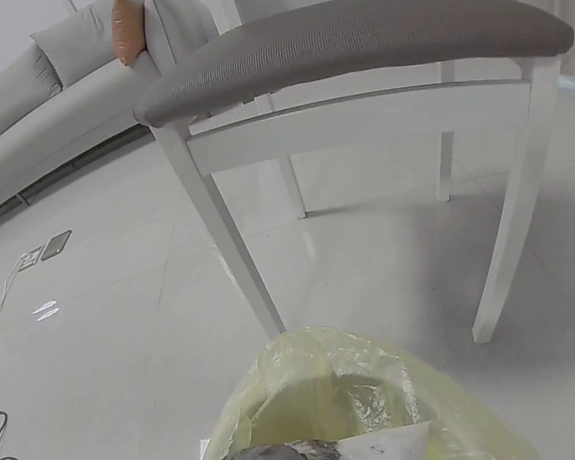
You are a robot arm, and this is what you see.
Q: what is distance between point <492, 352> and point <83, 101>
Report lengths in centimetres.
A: around 182.1 cm
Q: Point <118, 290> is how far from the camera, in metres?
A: around 0.853 m
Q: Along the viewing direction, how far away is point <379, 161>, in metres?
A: around 0.947 m
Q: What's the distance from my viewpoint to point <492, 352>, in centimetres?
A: around 46.4 cm
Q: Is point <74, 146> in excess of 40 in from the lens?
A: yes
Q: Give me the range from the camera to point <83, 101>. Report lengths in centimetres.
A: around 148.4 cm
